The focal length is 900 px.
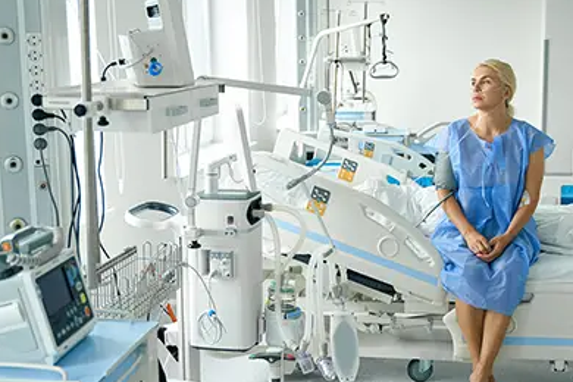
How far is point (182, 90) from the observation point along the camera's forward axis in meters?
2.22

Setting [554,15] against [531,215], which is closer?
[531,215]

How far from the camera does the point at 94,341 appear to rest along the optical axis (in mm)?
1944

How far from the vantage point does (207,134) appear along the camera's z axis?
6.96 meters

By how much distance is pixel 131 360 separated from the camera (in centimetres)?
196

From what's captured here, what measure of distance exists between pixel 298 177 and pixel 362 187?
36.9 inches

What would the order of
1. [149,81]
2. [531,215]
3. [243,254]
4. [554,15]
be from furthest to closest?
1. [554,15]
2. [531,215]
3. [243,254]
4. [149,81]

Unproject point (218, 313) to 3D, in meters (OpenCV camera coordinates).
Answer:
(-0.23, 0.41, 2.97)

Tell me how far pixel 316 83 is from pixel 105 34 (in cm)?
313

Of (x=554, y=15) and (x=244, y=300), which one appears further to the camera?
(x=554, y=15)

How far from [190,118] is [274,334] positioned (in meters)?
1.04

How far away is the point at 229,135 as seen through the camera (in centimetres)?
685

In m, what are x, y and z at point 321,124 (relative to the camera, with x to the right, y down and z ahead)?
(0.27, -0.51, 6.91)

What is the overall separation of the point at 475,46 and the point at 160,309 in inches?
315

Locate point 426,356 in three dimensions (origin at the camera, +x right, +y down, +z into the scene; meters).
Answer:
(0.56, 0.66, 3.56)

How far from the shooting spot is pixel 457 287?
133 inches

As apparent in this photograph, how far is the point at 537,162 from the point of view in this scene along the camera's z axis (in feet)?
11.5

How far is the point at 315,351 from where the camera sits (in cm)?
325

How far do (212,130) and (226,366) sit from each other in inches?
127

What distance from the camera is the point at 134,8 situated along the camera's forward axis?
447 cm

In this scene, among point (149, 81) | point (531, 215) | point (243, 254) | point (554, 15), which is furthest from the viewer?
point (554, 15)

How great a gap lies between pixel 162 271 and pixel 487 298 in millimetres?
1342
